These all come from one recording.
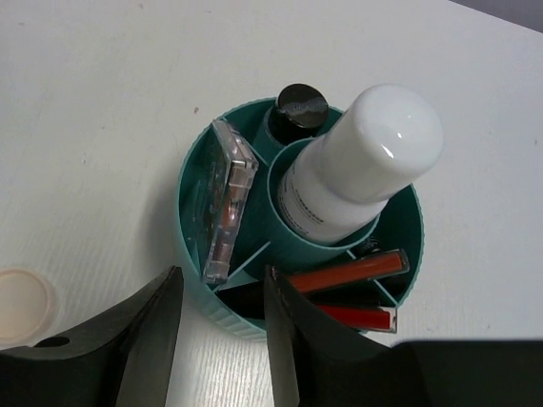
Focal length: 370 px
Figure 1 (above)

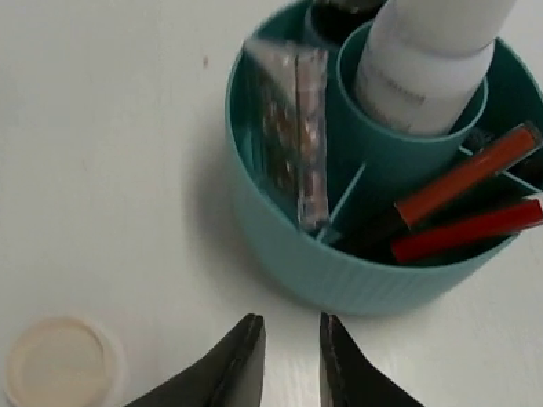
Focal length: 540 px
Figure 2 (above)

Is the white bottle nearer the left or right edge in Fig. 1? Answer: Right
